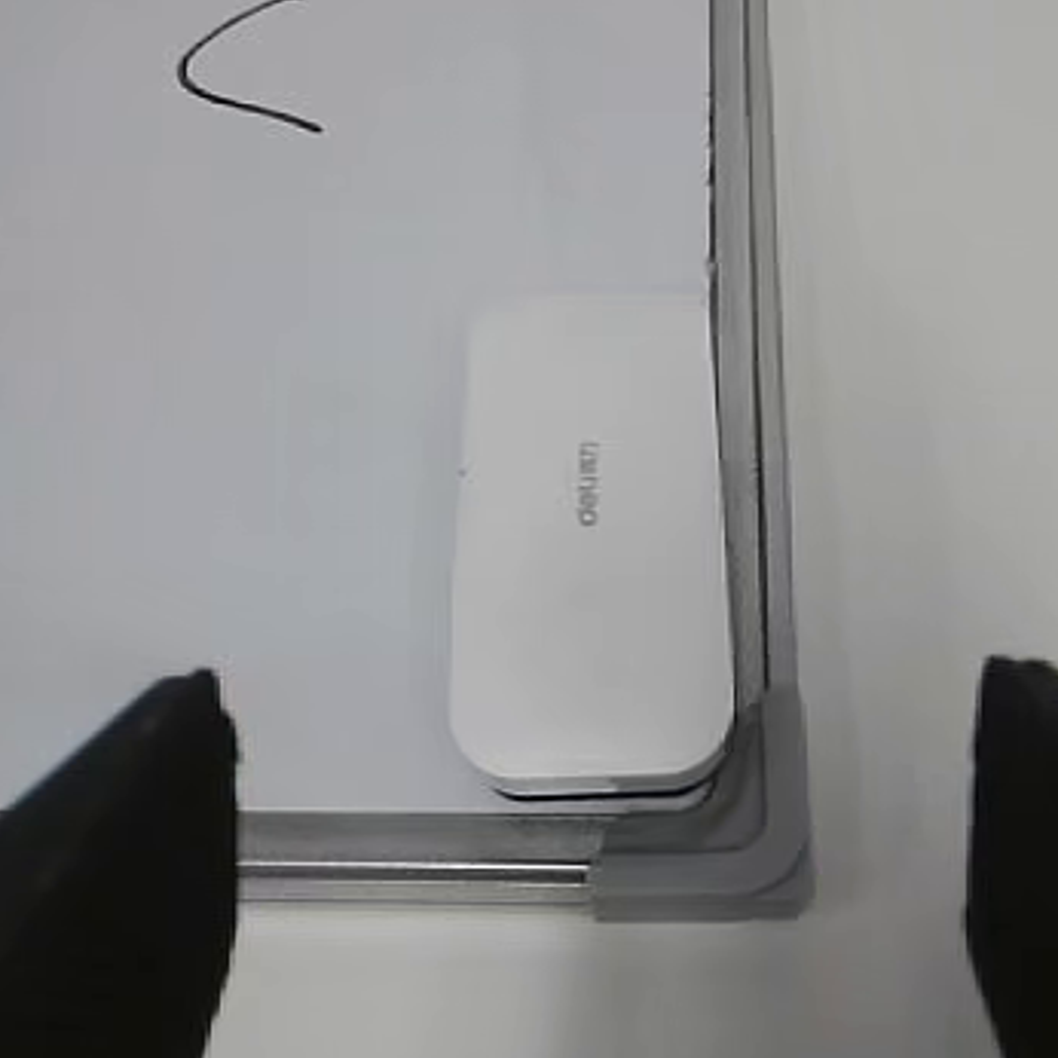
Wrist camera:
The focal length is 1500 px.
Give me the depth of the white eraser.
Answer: It's 33.8 cm away.
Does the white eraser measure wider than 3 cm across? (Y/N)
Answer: Y
